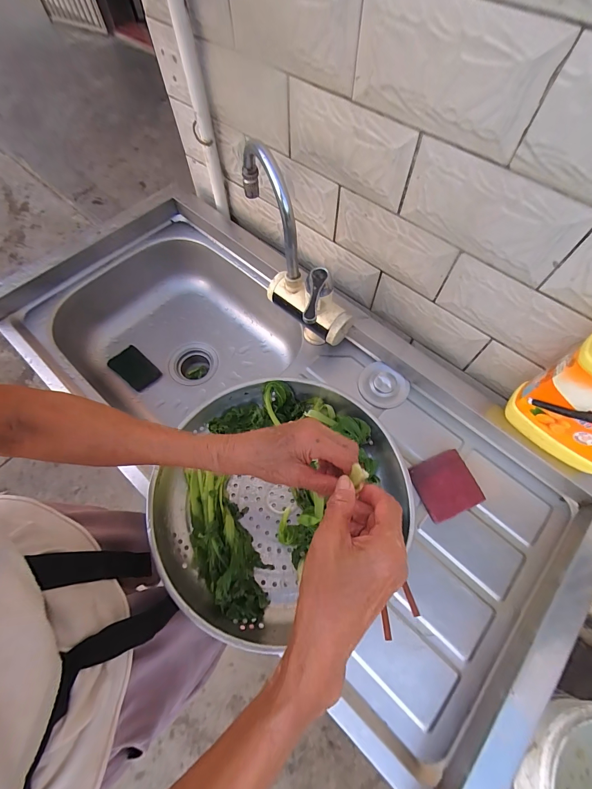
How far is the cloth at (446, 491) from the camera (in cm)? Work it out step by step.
Endpoints: (431, 456), (460, 513)
Physical size ≈ 9.5 cm
Size in pixels = √((460 - 431)² + (513 - 456)²) = 64 px
Focal length ≈ 330 px
Distance from the camera = focal length · physical size / size in pixels = 330 · 9.5 / 64 = 49.0 cm
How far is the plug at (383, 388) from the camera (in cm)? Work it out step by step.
Endpoints: (361, 372), (404, 401)
Physical size ≈ 8.8 cm
Size in pixels = √((404 - 361)² + (401 - 372)²) = 52 px
Distance from the camera = focal length · physical size / size in pixels = 330 · 8.8 / 52 = 55.8 cm
